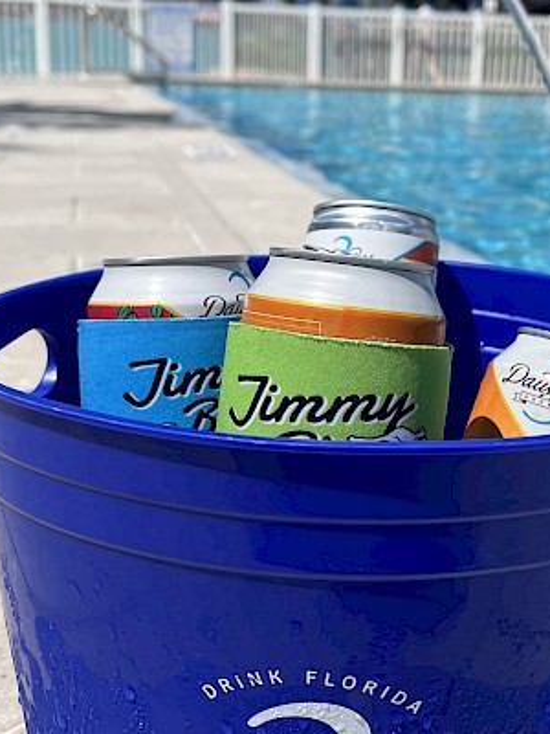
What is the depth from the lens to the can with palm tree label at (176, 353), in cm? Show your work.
Opposite edges: (81, 319), (236, 318)
Physical size across the line of sight ≈ 5.7 cm
Size in pixels = √((236 − 81)² + (319 − 318)²) = 155 px
Focal length ≈ 1070 px
Depth = focal length × physical size / size in pixels = 1070 × 5.7 / 155 = 39.3 cm
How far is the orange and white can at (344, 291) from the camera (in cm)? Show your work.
Opposite edges: (246, 293), (445, 318)
Physical size across the line of sight ≈ 6.7 cm
Size in pixels = √((445 − 246)² + (318 − 293)²) = 201 px
Depth = focal length × physical size / size in pixels = 1070 × 6.7 / 201 = 35.7 cm
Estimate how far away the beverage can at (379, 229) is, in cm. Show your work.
Opposite edges: (308, 223), (439, 242)
Physical size across the line of sight ≈ 5.9 cm
Size in pixels = √((439 − 308)² + (242 − 223)²) = 132 px
Depth = focal length × physical size / size in pixels = 1070 × 5.9 / 132 = 47.8 cm
